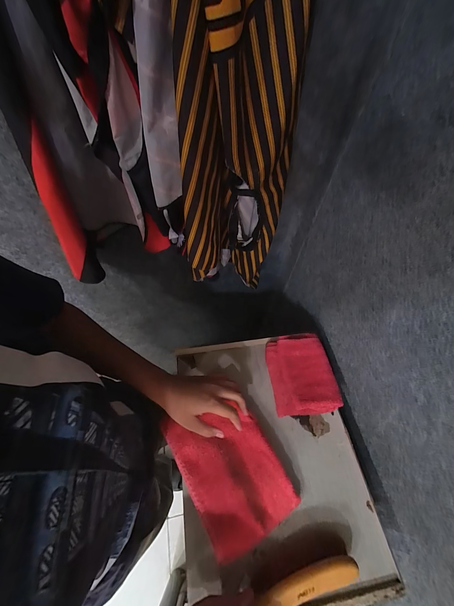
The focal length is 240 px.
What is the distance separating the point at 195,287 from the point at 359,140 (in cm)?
48.2

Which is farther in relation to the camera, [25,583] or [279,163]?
[279,163]

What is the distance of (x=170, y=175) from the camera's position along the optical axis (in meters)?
0.306

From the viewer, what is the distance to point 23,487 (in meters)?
0.172

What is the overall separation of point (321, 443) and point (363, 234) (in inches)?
14.29

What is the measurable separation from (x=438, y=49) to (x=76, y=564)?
1.872 feet

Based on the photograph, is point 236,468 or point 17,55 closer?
point 17,55

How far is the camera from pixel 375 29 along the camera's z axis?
0.299 meters

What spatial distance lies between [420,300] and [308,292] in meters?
0.299

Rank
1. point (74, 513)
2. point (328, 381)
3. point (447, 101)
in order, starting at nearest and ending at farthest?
point (74, 513), point (447, 101), point (328, 381)

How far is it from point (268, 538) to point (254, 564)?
34 mm

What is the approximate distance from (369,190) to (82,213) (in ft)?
1.442

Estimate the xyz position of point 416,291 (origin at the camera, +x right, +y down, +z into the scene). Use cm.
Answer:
(24.1, -1.5, 31.0)

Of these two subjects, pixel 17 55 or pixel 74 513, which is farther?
pixel 17 55

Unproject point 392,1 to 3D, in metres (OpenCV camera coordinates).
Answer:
(0.187, -0.340, 0.276)

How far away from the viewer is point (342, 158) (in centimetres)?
40.0

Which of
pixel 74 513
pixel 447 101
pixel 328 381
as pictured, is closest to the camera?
pixel 74 513

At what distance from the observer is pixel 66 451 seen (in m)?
0.202

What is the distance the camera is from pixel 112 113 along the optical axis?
0.261 meters

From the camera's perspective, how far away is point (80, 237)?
418mm

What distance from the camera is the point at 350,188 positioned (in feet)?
1.316

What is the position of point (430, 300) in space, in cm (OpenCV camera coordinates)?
(24.6, -0.4, 29.5)

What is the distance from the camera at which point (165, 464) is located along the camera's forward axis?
3.037ft
